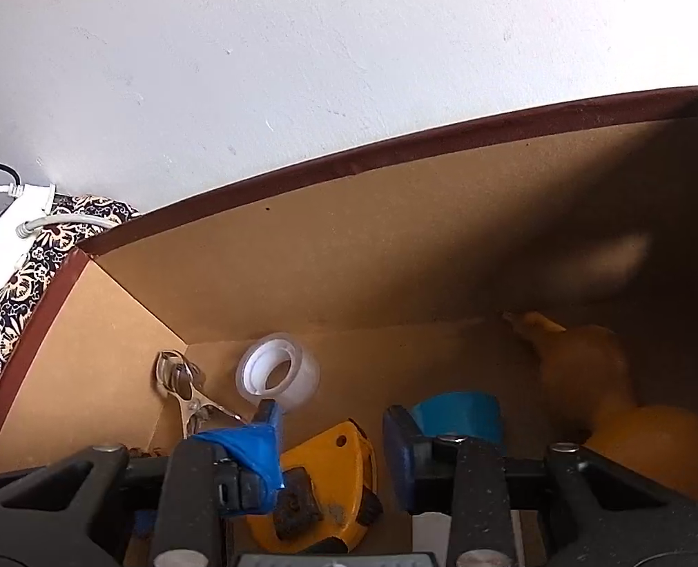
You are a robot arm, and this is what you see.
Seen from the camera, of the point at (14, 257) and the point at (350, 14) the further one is the point at (14, 257).
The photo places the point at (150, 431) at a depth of 30.5 cm.
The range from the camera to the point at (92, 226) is 34.0 cm.
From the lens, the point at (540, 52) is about 21.4 cm away.
